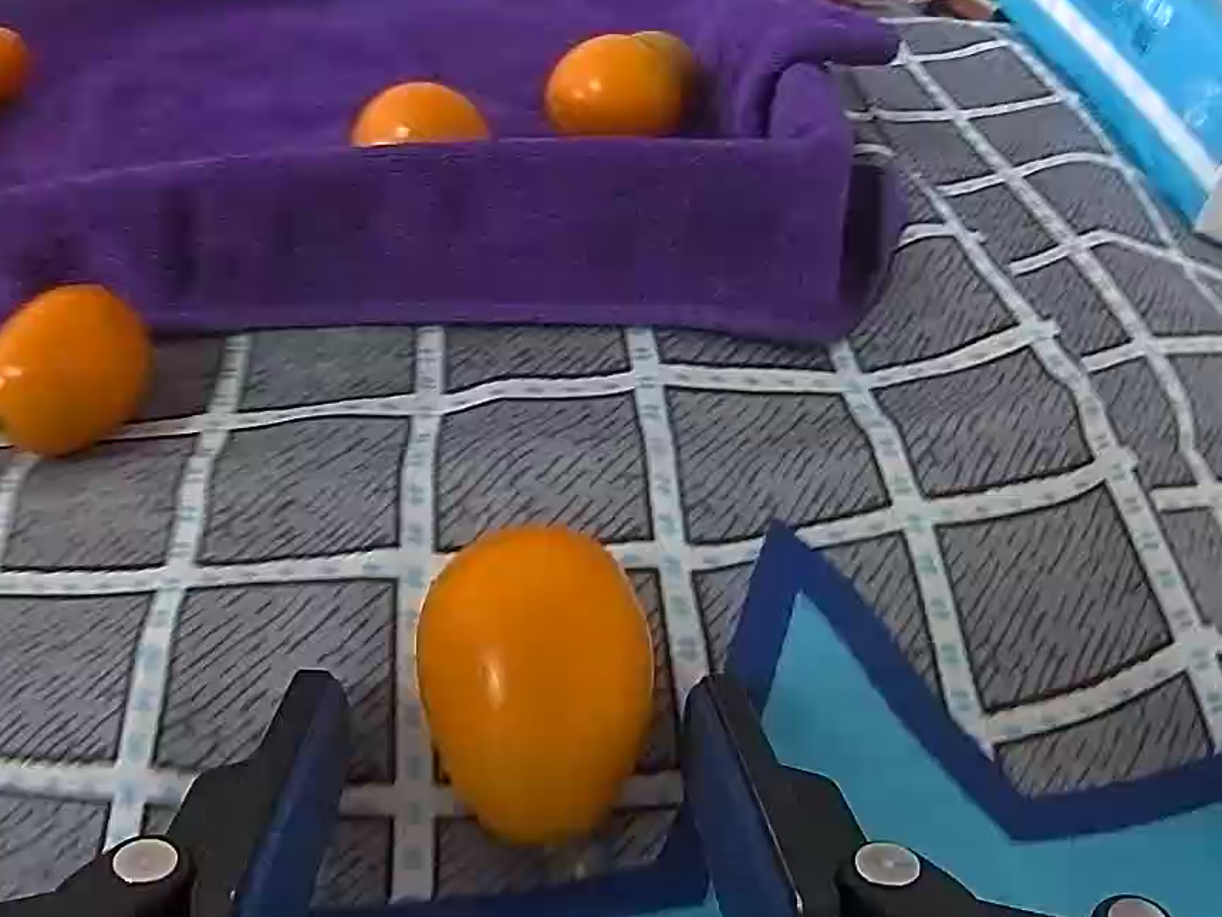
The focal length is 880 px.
Would it be wrong to say the blue tissue pack is in the right half of the picture?
(a) no
(b) yes
(a)
Using the usual image convention with the origin at the top-left corner, which has a greater row index: the blue tissue pack or the orange oval fruit seen at [536, 698]?
(a) the blue tissue pack
(b) the orange oval fruit
(b)
A tight bounding box around the orange oval fruit seen at [536, 698] must grow to also include the blue tissue pack. Which side edge has to be pushed outward, the left or right one?
(a) right
(b) left
(a)
Towing the orange oval fruit seen at [536, 698] and the blue tissue pack away from the lens together, is the orange oval fruit seen at [536, 698] the trailing one?
(a) no
(b) yes
(b)
If you moved straight from the lens to each object at the same pace, which trip, to the orange oval fruit seen at [536, 698] or the blue tissue pack, would be quicker?
(a) the orange oval fruit
(b) the blue tissue pack
(a)
